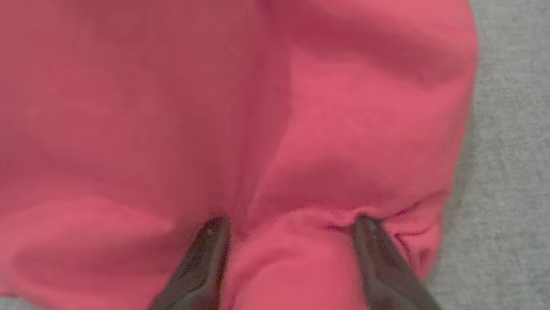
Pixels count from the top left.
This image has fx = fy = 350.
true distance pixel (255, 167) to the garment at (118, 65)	41 mm
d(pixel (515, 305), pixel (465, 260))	16 mm
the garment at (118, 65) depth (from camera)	82 mm
